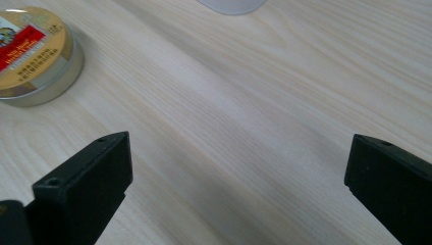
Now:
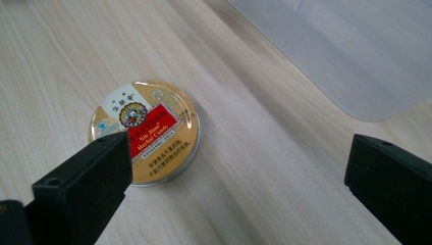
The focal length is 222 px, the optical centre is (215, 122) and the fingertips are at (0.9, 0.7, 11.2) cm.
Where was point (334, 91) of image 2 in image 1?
out of view
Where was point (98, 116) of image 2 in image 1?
out of view
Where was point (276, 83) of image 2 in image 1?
[154, 2]
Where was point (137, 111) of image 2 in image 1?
[4, 34]
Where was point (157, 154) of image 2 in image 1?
[26, 63]
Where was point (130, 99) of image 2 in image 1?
out of view
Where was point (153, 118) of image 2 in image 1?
[21, 37]
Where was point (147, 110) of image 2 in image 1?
[15, 32]
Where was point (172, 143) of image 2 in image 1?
[41, 52]
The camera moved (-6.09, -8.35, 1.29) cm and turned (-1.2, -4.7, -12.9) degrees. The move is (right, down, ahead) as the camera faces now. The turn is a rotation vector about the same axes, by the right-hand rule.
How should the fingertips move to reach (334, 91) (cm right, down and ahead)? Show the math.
Same point in image 1: out of view, so can't triangulate
Depth ≈ 17.5 cm
Right of the camera = (x - centre x) * depth / focal length = (334 - 215) * 17.5 / 222 = 9.4 cm
Down from the camera = (y - centre y) * depth / focal length = (91 - 122) * 17.5 / 222 = -2.4 cm
From the fingertips = (right, down, depth) - fingertips = (9.4, -2.4, 17.5) - (0.9, 0.7, 11.2) = (8.5, -3.1, 6.3) cm
Between the fingers? no
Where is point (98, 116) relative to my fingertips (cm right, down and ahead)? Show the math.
Same point in image 1: out of view, so can't triangulate
Depth ≈ 14.2 cm
Right of the camera = (x - centre x) * depth / focal length = (98 - 215) * 14.2 / 222 = -7.5 cm
Down from the camera = (y - centre y) * depth / focal length = (116 - 122) * 14.2 / 222 = -0.4 cm
From the fingertips = (right, down, depth) - fingertips = (-7.5, -0.4, 14.2) - (0.9, 0.7, 11.2) = (-8.4, -1.1, 3.0) cm
Between the fingers? no
